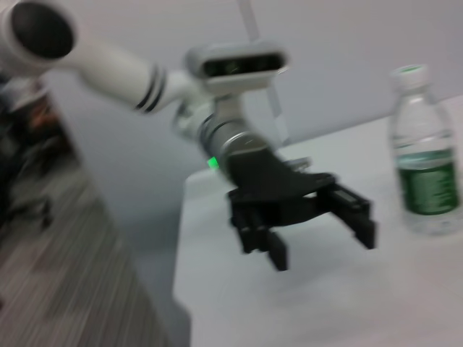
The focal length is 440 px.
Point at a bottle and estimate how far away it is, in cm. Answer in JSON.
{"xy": [423, 152], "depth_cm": 43.4}
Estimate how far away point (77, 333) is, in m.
1.764
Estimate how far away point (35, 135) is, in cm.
400.7
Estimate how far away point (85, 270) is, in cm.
221.9
